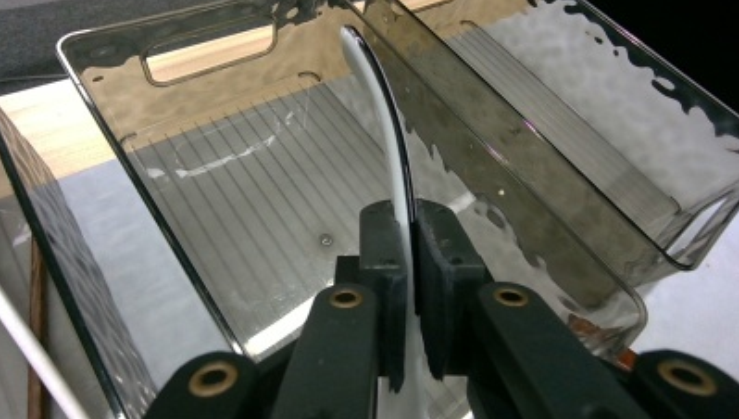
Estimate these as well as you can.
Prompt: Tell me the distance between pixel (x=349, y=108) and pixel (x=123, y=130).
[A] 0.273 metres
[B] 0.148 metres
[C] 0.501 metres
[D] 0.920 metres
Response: B

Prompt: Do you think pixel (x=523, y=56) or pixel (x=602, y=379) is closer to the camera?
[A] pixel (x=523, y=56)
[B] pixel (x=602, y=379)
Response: B

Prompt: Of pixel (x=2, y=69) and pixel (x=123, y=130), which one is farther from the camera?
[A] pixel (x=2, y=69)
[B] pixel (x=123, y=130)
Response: A

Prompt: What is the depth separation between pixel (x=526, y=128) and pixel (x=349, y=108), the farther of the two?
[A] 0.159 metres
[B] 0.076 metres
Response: B

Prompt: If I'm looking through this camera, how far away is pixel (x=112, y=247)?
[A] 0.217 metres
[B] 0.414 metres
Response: A

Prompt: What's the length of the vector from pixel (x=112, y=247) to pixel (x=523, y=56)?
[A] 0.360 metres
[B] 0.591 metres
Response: A

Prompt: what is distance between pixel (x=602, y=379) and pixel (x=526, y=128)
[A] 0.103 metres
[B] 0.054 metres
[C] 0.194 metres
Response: C

